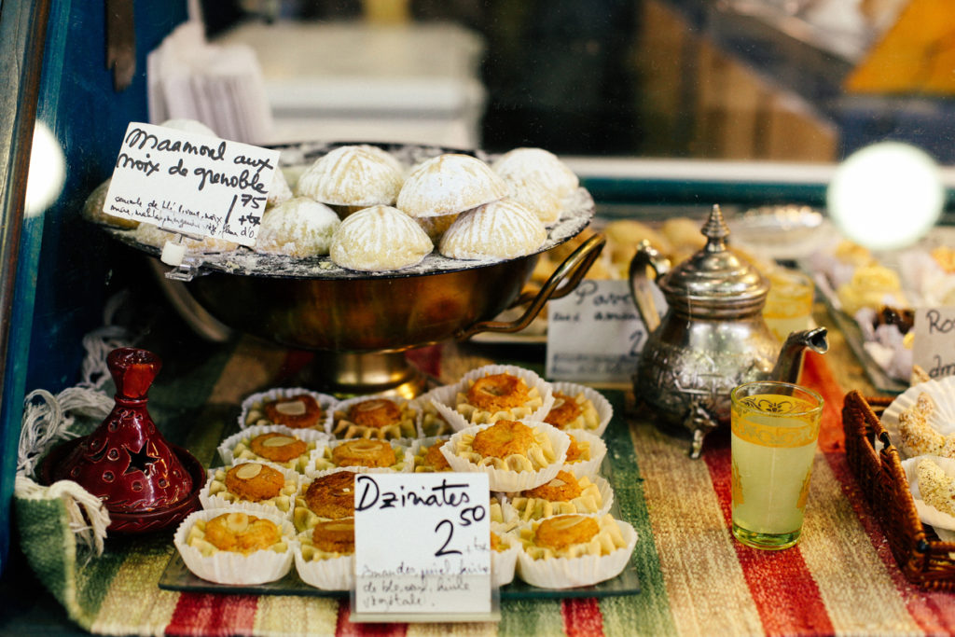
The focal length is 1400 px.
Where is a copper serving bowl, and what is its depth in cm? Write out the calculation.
Location: (369, 302)
Opposite edges: (183, 310), (584, 275)
Apparent size = √((584 - 183)² + (310 - 275)²) = 403 px
True size ≈ 24.1 cm
Depth = focal length × true size / apparent size = 1400 × 24.1 / 403 = 83.7 cm
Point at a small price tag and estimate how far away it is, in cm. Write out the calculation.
Location: (191, 184)
Opposite edges: (113, 170), (266, 195)
Apparent size = √((266 - 113)² + (195 - 170)²) = 155 px
True size ≈ 8.9 cm
Depth = focal length × true size / apparent size = 1400 × 8.9 / 155 = 80.4 cm
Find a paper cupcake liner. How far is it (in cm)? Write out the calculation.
Location: (577, 565)
Opposite edges: (521, 579), (632, 552)
Apparent size = √((632 - 521)² + (579 - 552)²) = 114 px
True size ≈ 6.0 cm
Depth = focal length × true size / apparent size = 1400 × 6.0 / 114 = 73.7 cm
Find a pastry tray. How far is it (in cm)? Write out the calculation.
Location: (297, 586)
Opposite edges: (159, 586), (633, 570)
Apparent size = √((633 - 159)² + (586 - 570)²) = 474 px
True size ≈ 24.9 cm
Depth = focal length × true size / apparent size = 1400 × 24.9 / 474 = 73.5 cm
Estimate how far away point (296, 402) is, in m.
0.90
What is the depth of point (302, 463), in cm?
82.6
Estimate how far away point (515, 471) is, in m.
0.77
